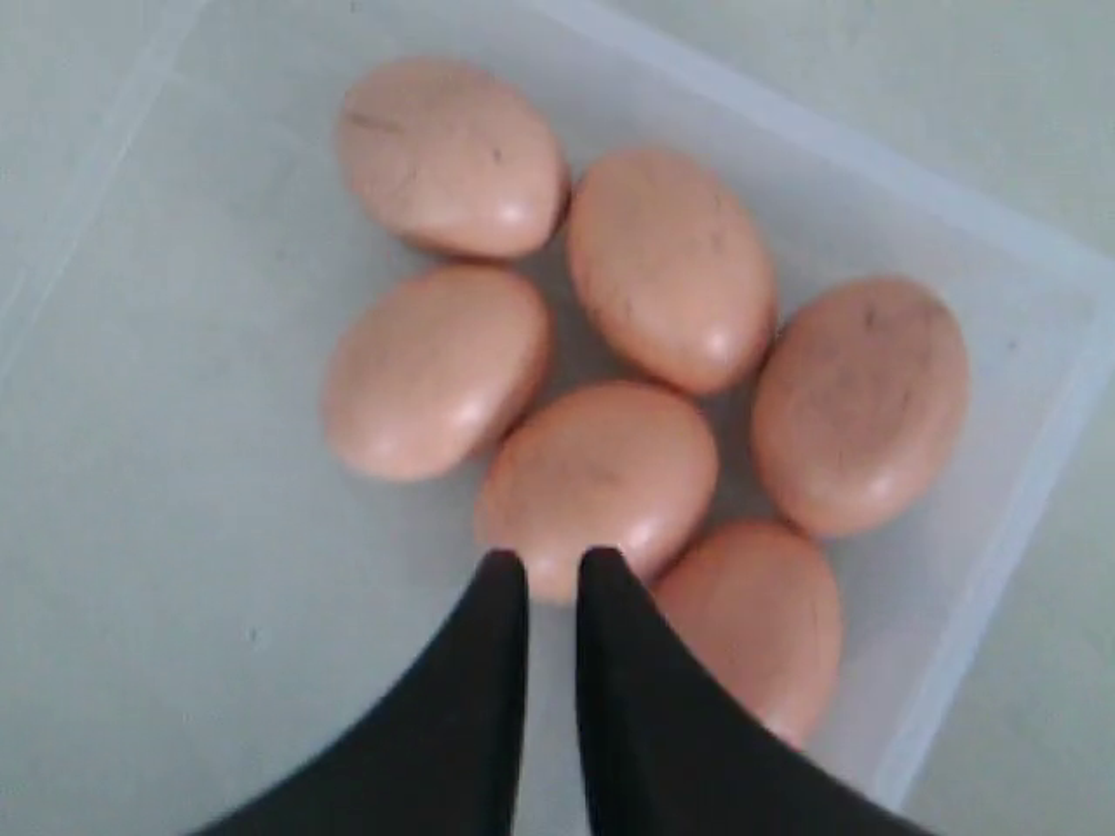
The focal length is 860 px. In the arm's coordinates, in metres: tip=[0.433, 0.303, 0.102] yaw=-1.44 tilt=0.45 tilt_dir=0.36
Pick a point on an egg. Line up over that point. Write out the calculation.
Egg: pixel (596, 486)
Going straight down, the gripper lands at: (577, 559)
Error right in the picture ≈ 0.004 m
Error up in the picture ≈ 0.016 m
Picture right, in the arm's axes = (cos(yaw), sin(yaw)) = (cos(-1.44), sin(-1.44)) = (0.130, -0.991)
Picture up, in the arm's axes = (-sin(yaw), cos(yaw)) = (0.991, 0.130)
Move = error right · picture right + error up · picture up = 0.004 · (0.130, -0.991) + 0.016 · (0.991, 0.130) = (0.016, -0.002) m
New position = tip + move = (0.433, 0.303) + (0.016, -0.002) = (0.449, 0.301) m
Length of the move = √(0.016² + (-0.002)²) = 0.016 m
Lined up before moving (within 0.02 m)? 0.016 < 0.02, so yes
